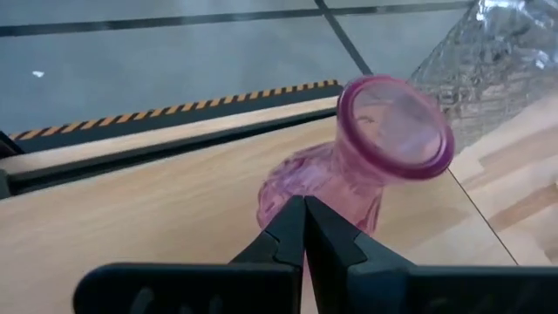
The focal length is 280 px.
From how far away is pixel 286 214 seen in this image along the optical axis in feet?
0.285

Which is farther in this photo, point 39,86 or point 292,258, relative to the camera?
point 39,86

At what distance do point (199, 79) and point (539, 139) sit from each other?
4.269ft

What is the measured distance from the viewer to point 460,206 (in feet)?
0.693

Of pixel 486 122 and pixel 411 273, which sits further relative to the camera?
pixel 486 122

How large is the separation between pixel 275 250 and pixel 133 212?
12.5 centimetres

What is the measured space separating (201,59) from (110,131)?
573 mm

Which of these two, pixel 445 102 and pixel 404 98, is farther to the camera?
pixel 445 102

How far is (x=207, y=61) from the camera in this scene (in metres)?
1.437

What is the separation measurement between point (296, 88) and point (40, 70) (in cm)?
115.7

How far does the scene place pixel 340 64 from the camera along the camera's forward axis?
5.421ft

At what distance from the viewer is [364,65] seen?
1.688m

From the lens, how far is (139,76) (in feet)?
4.288

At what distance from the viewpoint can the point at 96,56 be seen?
130.8 centimetres

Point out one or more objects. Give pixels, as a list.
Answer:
- pink vase (366,166)

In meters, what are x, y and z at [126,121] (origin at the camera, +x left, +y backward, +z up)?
(0.639, -1.168, 0.157)

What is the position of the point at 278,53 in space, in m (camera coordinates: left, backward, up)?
(0.012, -1.577, 0.591)

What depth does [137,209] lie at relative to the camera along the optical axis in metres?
0.159
